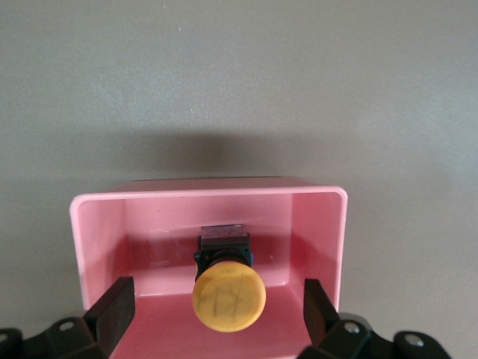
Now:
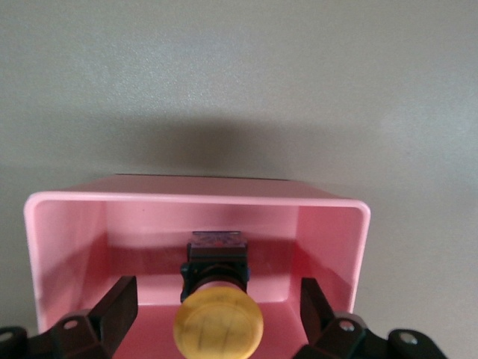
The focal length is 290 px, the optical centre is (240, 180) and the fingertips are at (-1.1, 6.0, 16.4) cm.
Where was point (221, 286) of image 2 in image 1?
[229, 263]
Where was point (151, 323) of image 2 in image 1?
[170, 309]
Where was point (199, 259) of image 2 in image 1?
[208, 247]
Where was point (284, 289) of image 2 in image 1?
[284, 273]
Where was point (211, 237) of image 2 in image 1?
[218, 230]
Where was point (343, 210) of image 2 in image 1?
[324, 195]
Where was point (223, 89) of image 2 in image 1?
[220, 102]
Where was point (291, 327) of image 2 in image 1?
[292, 304]
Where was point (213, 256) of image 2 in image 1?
[221, 244]
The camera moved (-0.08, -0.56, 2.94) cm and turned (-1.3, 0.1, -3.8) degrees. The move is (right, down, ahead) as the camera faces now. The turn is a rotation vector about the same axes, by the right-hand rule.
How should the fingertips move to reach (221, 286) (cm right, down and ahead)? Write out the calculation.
In image 1: (229, 263)
Lens distortion: small
Corrected for the turn = (229, 263) rotated by (1.3, -0.1, 3.8) degrees = (223, 255)
Parallax in y = 255 − 286 = -31 px
Pixels from centre = 255 − 180 = 75 px
Depth = (focal length × move down − pixels from centre × move ahead) ÷ parallax = (290 × (-0.56) − 75 × 2.94) ÷ (-31) = (-162.4 − 220.5) ÷ (-31) = -382.9 ÷ (-31) = 12.4 cm
Right of the camera = (x − centre x) × depth ÷ focal length = (221 − 240) × 12.4 ÷ 290 = -0.8 cm
Down from the camera = (y − centre y) × depth ÷ focal length = (286 − 180) × 12.4 ÷ 290 = 4.5 cm
Offset = (right, down, depth) − fingertips = (-0.8, 4.5, 12.4) − (-1.1, 6.0, 16.4) = (0.3, -1.5, -4.0) cm
Is that point where the fingertips would close? no
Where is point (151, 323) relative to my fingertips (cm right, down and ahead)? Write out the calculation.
In image 1: (170, 309)
Lens distortion: small
Corrected for the turn = (170, 309) rotated by (1.3, -0.1, 3.8) degrees = (162, 296)
Parallax in y = 296 − 323 = -27 px
Pixels from centre = 296 − 180 = 116 px
Depth = (focal length × move down − pixels from centre × move ahead) ÷ parallax = (290 × (-0.56) − 116 × 2.94) ÷ (-27) = (-162.4 − 341.04) ÷ (-27) = -503.44 ÷ (-27) = 18.6 cm
Right of the camera = (x − centre x) × depth ÷ focal length = (151 − 240) × 18.6 ÷ 290 = -5.7 cm
Down from the camera = (y − centre y) × depth ÷ focal length = (323 − 180) × 18.6 ÷ 290 = 9.2 cm
Offset = (right, down, depth) − fingertips = (-5.7, 9.2, 18.6) − (-1.1, 6.0, 16.4) = (-4.6, 3.2, 2.2) cm
Is that point where the fingertips would close? no
